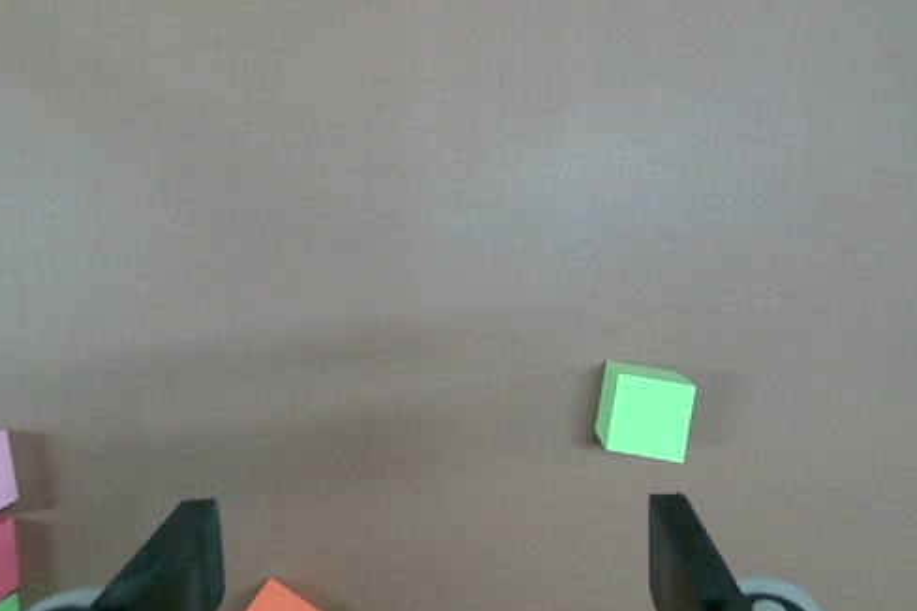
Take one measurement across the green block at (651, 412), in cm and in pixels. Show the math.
Real size ≈ 6.8 cm
Opposite edges: (600, 404), (689, 419)
Apparent size = √((689 − 600)² + (419 − 404)²) = 90 px
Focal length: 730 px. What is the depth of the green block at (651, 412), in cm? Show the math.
Distance from the camera = focal length × real size ÷ apparent size = 730 × 6.8 ÷ 90 = 55.2 cm
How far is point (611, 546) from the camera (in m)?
0.611
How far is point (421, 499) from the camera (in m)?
0.611
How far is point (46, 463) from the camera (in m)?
0.612
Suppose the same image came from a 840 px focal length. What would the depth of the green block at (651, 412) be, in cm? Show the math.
Distance from the camera = focal length × real size ÷ apparent size = 840 × 6.8 ÷ 90 = 63.5 cm
